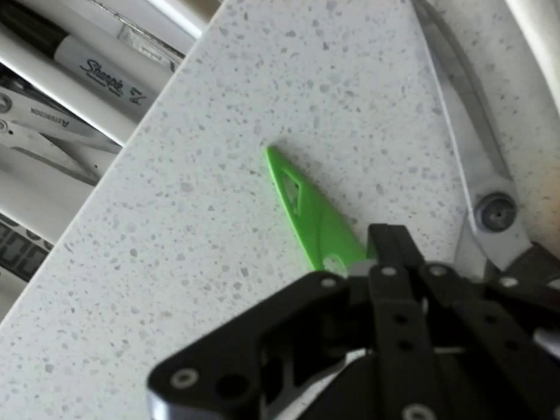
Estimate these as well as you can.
When pixel 121,69 and pixel 155,228 are compared by distance to the camera, the closer is pixel 155,228.
From where the picture was taken, pixel 87,37 is about 317 mm away.
How much farther pixel 97,267 is than pixel 536,328 from the camera: 101 mm.
Pixel 229,293 sits 214 mm from the camera.
From the lens, pixel 161,126 is about 189 mm away.
Measured point to point, pixel 87,37 and pixel 229,293 are 225 mm apart.
Measured in 3D, the distance from pixel 536,328 to pixel 155,228 is 158 mm.
